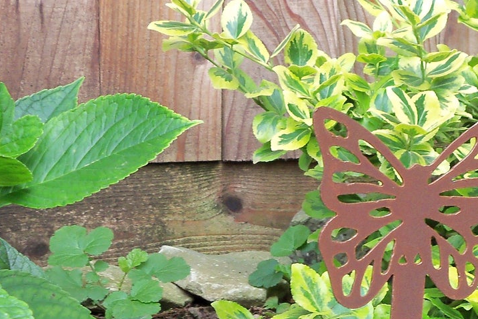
Q: The rusty metal butterfly garden stake located at (405,253) vs the grey stone located at (221,275), which is nearer the lens?
A: the grey stone
B: the rusty metal butterfly garden stake
A: B
Q: For this image, determine the depth of the spot at (122,303).
A: 120 cm
B: 67 cm
A: A
Q: Distance of the spot at (172,193) from the lens?
A: 88 cm
B: 140 cm
A: B
Q: I need the actual distance from the grey stone located at (221,275) to the rusty metal butterfly garden stake located at (405,253), not the on-screen one.
A: 27 cm
B: 53 cm
C: 14 cm
A: B
Q: When you look at this photo, can you tell me which of the two, the spot at (103,47) or the spot at (121,111), is positioned farther away from the camera that took it?
A: the spot at (121,111)
B: the spot at (103,47)
A: B
Q: The spot at (103,47) to the spot at (122,303), how far?
A: 28 cm
B: 69 cm
C: 18 cm
D: 44 cm
A: A
